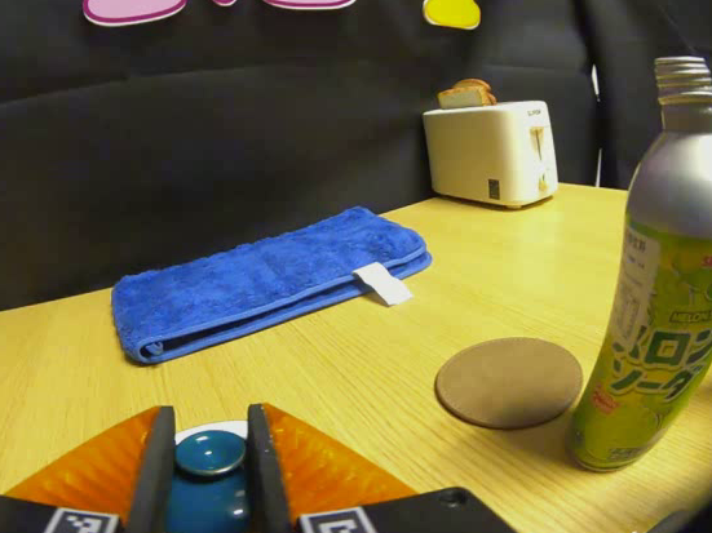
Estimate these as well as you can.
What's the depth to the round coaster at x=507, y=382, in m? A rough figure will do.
about 0.24m
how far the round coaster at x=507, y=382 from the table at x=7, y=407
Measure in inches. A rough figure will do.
about 14in
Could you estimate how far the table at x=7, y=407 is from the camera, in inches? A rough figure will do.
about 8in
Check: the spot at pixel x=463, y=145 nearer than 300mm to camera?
no
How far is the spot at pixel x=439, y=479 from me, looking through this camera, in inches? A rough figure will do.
about 7in
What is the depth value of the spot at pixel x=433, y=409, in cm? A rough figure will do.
about 23cm
